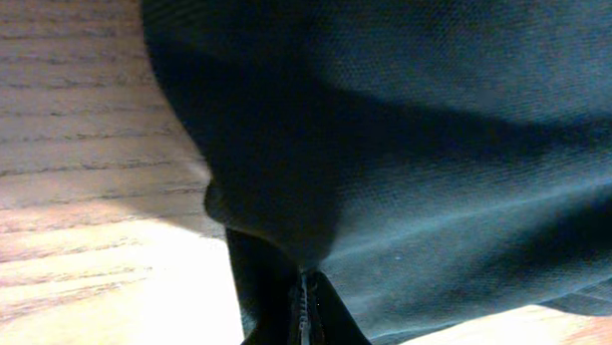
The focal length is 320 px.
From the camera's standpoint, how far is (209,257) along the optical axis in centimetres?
9.1

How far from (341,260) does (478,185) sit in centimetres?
4.6

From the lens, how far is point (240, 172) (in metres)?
0.075

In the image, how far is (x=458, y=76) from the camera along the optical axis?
72 mm

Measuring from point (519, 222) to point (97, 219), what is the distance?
0.129m

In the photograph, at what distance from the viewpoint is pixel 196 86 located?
63 millimetres

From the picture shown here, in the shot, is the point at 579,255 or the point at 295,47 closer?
the point at 295,47

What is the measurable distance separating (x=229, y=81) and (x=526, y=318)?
0.192 meters

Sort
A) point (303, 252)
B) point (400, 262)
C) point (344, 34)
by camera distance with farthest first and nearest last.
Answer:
point (400, 262)
point (303, 252)
point (344, 34)

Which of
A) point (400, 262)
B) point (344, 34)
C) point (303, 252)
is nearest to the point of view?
point (344, 34)

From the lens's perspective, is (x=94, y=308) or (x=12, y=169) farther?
(x=94, y=308)

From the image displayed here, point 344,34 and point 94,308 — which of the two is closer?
point 344,34

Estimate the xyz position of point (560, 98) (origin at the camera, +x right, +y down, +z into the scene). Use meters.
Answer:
(0.064, -0.019, 0.081)

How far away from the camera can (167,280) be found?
0.094m

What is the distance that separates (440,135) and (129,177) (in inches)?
2.86

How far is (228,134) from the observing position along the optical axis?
7.0 cm

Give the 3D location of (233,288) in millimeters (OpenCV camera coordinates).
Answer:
(-23, 37, 103)

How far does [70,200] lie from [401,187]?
0.077 metres

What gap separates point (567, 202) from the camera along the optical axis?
0.363 ft

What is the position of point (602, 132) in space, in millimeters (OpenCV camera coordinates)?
(81, -11, 88)

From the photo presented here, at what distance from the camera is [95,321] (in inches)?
3.91

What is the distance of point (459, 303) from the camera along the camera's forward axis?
12.5cm

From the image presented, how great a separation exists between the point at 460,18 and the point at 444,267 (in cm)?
8.4
